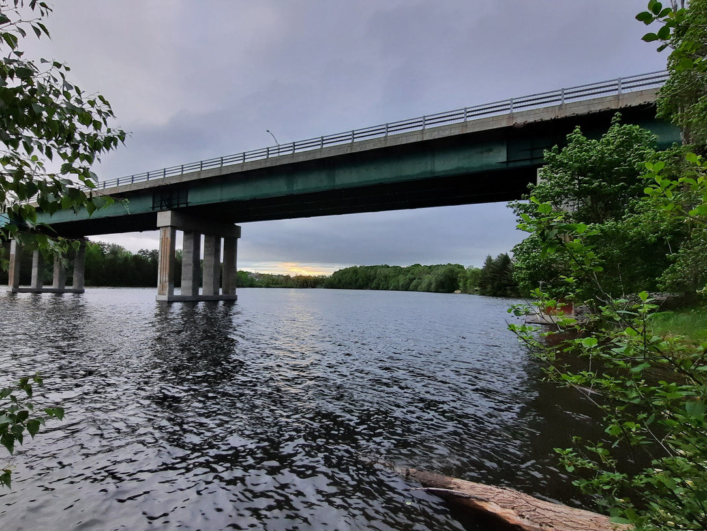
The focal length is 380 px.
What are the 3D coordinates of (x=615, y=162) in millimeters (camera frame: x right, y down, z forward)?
(12351, -4887, 19121)

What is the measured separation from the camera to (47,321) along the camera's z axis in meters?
24.7

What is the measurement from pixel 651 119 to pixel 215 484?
87.2 ft

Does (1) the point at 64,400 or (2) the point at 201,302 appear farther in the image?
(2) the point at 201,302

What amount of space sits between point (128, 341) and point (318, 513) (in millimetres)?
17033

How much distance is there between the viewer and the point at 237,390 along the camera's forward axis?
11.3 meters

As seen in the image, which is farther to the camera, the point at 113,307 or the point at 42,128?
the point at 113,307

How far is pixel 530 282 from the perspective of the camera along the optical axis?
2128 centimetres

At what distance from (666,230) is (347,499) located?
611 inches

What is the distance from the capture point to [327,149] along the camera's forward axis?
101 feet

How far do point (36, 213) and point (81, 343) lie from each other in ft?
64.0

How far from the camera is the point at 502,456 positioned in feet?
25.4

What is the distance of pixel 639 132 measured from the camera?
1967 cm

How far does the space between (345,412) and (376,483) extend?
3.51m

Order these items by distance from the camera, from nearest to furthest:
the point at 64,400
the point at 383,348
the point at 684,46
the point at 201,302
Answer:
the point at 684,46 → the point at 64,400 → the point at 383,348 → the point at 201,302

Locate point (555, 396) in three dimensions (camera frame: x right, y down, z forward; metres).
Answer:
(6.09, 3.98, 12.10)

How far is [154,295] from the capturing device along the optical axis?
68294mm

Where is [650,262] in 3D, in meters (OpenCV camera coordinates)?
(13.14, -0.12, 18.04)

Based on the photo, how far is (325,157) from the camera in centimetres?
3086

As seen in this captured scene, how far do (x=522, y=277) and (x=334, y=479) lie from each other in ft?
58.8

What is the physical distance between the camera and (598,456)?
8.06 meters

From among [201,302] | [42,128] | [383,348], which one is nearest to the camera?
[42,128]

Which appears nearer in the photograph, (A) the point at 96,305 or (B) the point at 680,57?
(B) the point at 680,57
